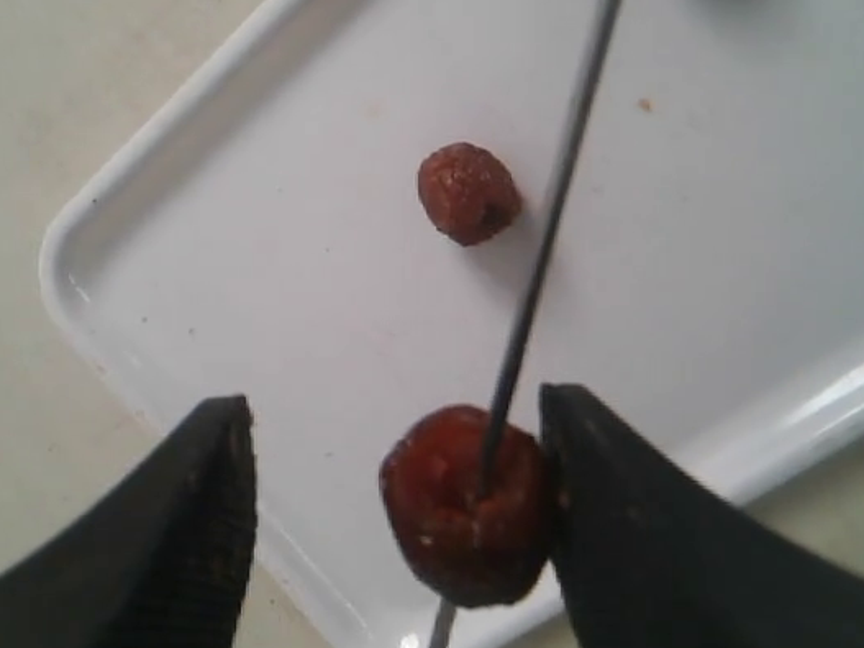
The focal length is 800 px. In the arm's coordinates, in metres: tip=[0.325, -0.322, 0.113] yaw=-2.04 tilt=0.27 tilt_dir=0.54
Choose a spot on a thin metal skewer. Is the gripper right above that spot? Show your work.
Thin metal skewer: at (556, 199)
Spot straight below the gripper: (392, 457)
Error right in the image ≈ 0.020 m
Error up in the image ≈ 0.020 m
Image right, in the arm's axes = (cos(yaw), sin(yaw)) = (cos(-2.04), sin(-2.04)) = (-0.452, -0.892)
Image up, in the arm's axes = (-sin(yaw), cos(yaw)) = (0.892, -0.452)
Move = error right * image right + error up * image up = 0.020 * (-0.452, -0.892) + 0.020 * (0.892, -0.452) = (0.009, -0.027) m
Target = tip + move = (0.325, -0.322) + (0.009, -0.027) = (0.334, -0.349) m
Distance to move = sqrt(0.009^2 + (-0.027)^2) = 0.028 m
Lined up (within 0.02 m)? 0.028 >= 0.02, so no
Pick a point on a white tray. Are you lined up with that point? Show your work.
White tray: at (271, 263)
Spot straight below the gripper: (392, 457)
Error right in the image ≈ -0.065 m
Error up in the image ≈ -0.004 m
Image right, in the arm's axes = (cos(yaw), sin(yaw)) = (cos(-2.04), sin(-2.04)) = (-0.452, -0.892)
Image up, in the arm's axes = (-sin(yaw), cos(yaw)) = (0.892, -0.452)
Move = error right * image right + error up * image up = -0.065 * (-0.452, -0.892) + (-0.004) * (0.892, -0.452) = (0.026, 0.060) m
Target = tip + move = (0.325, -0.322) + (0.026, 0.060) = (0.351, -0.262) m
Distance to move = sqrt(0.026^2 + 0.060^2) = 0.065 m
Lined up (within 0.02 m)? 0.065 >= 0.02, so no
